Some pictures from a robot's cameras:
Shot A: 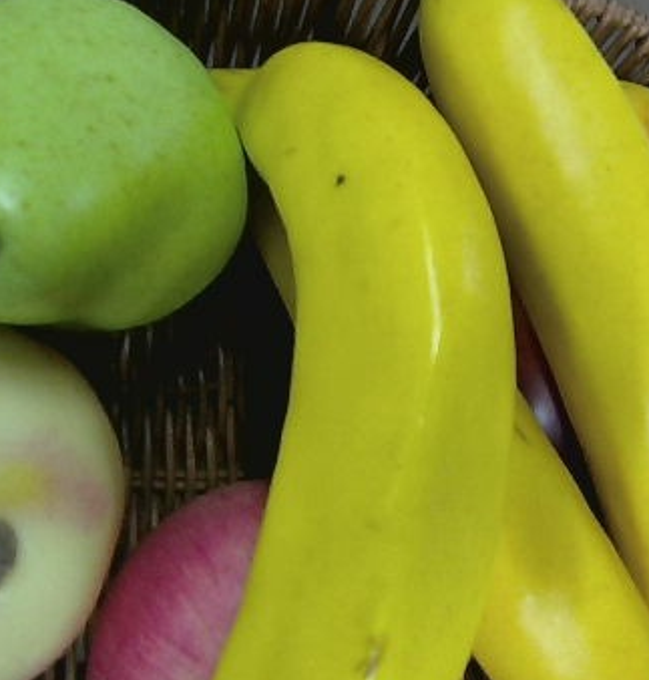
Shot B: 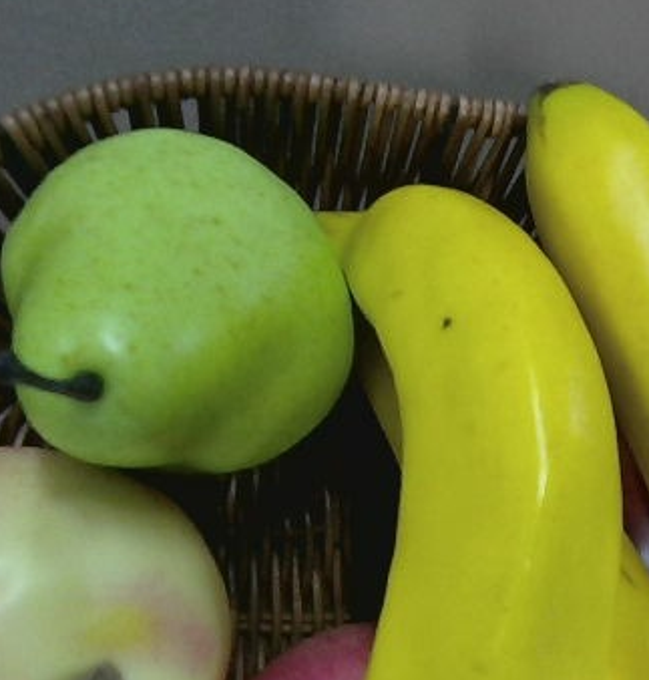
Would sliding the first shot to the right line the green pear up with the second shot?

yes

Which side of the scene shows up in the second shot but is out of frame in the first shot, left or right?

left

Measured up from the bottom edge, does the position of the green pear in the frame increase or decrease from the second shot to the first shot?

increase

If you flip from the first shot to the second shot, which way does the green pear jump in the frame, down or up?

down

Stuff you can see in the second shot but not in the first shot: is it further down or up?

up

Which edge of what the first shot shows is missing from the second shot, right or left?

right

